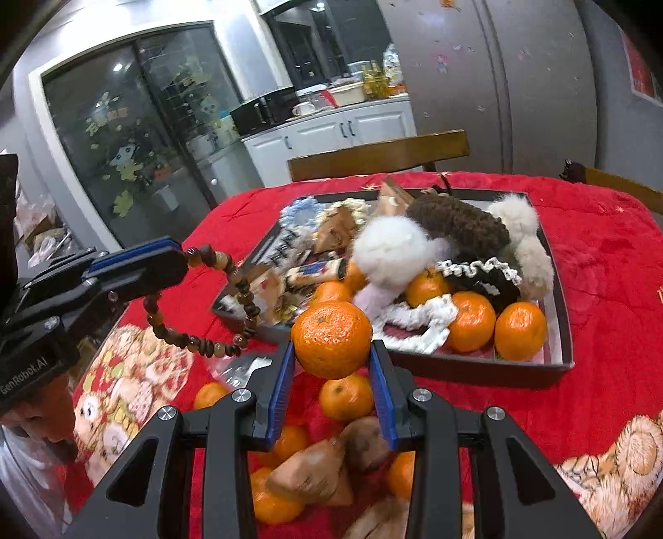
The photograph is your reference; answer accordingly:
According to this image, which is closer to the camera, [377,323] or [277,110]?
[377,323]

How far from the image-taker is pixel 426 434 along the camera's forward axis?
0.192ft

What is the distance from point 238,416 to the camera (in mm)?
67

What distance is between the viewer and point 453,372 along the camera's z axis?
146mm

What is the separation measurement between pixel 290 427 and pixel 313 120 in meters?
1.738

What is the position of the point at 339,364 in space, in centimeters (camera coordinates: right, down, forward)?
(0.4, 3.6, 10.8)

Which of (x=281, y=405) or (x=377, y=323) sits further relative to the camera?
(x=377, y=323)

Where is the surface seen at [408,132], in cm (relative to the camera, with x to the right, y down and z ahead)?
(46.1, -88.9, 128.5)

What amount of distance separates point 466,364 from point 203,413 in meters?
0.139

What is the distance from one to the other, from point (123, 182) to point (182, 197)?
0.479 m

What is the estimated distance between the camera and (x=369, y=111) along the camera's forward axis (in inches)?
50.35

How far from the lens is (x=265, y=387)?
0.267ft

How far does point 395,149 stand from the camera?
595mm

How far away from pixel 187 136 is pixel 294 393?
1935 mm

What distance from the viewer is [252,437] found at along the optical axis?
6.2cm

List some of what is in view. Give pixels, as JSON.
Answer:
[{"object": "glass doors", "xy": [137, 137]}, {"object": "dark rectangular tray", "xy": [561, 331]}]

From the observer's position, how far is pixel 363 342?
11.1cm

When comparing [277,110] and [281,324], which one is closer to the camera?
[281,324]
